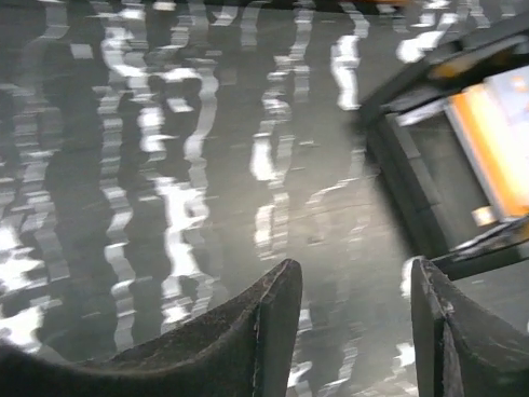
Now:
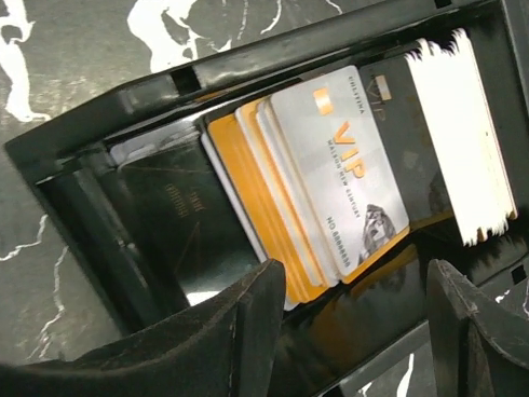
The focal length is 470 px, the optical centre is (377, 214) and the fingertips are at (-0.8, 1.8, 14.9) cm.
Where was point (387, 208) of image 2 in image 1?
out of view
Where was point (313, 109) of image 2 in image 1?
[513, 88]
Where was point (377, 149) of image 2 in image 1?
out of view
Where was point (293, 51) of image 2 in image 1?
[494, 35]
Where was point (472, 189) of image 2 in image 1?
out of view
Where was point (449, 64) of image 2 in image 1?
out of view
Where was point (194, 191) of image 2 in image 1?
[444, 143]
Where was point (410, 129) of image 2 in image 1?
out of view
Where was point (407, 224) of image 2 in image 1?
out of view
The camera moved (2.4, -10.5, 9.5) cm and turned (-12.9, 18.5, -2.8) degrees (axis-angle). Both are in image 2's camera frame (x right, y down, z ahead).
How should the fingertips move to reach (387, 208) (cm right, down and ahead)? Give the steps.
Same point in image 1: out of view, so can't triangulate
Depth by eye ≈ 23.0 cm
Right of the camera = (x − centre x) × depth ÷ focal length = (387 − 377) × 23.0 ÷ 470 = 0.5 cm
Down from the camera = (y − centre y) × depth ÷ focal length = (208 − 214) × 23.0 ÷ 470 = -0.3 cm
From the fingertips = (right, down, depth) − fingertips = (0.5, -0.3, 23.0) − (-0.8, 1.8, 14.9) = (1.3, -2.1, 8.1) cm
Would the fingertips close on that exact spot? no
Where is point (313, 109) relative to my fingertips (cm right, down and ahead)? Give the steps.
Same point in image 1: (513, 88)
Lens distortion: small
Without the rotation = (513, 88) rotated by (12.9, -18.5, 2.8) degrees = (371, -23)
Disparity in y = -23 − 109 = -132 px
Pixels from centre = -23 − 214 = -237 px
Depth = (focal length × move down − pixels from centre × move ahead) ÷ disparity = (470 × (-10.5) − (-237) × 9.5) ÷ (-132) = (-4935 − (-2251.5)) ÷ (-132) = -2683.5 ÷ (-132) = 20.3 cm
Right of the camera = (x − centre x) × depth ÷ focal length = (313 − 377) × 20.3 ÷ 470 = -2.8 cm
Down from the camera = (y − centre y) × depth ÷ focal length = (109 − 214) × 20.3 ÷ 470 = -4.5 cm
From the fingertips = (right, down, depth) − fingertips = (-2.8, -4.5, 20.3) − (-0.8, 1.8, 14.9) = (-2.0, -6.3, 5.4) cm
Would the fingertips close on that exact spot? no
